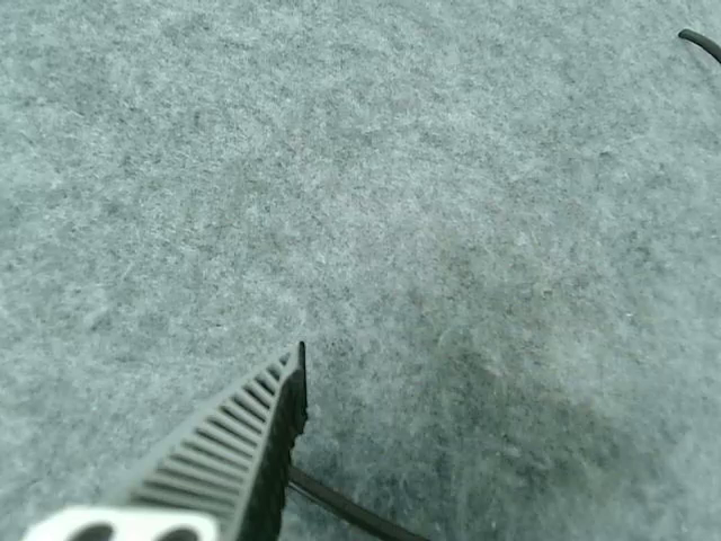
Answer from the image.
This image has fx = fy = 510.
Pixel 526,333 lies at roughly 18.6 centimeters from the camera.
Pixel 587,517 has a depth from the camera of 16.7 centimeters.
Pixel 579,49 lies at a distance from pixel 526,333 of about 15.3 centimeters.
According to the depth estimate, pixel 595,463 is 17.5 centimeters from the camera.
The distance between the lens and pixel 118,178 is 16.7 centimeters.
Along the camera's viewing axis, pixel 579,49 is 24.9 centimeters out.
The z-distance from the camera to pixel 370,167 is 19.3 centimeters.
